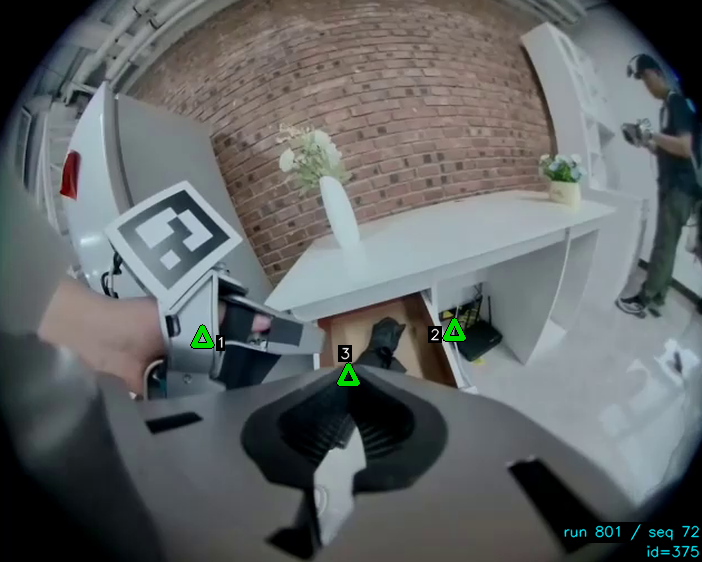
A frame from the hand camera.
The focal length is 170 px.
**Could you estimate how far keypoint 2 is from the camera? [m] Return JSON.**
{"value_m": 0.852}

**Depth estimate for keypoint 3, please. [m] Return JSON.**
{"value_m": 0.096}

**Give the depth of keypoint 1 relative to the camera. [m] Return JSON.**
{"value_m": 0.067}

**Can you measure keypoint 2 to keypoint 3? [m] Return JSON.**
{"value_m": 0.982}

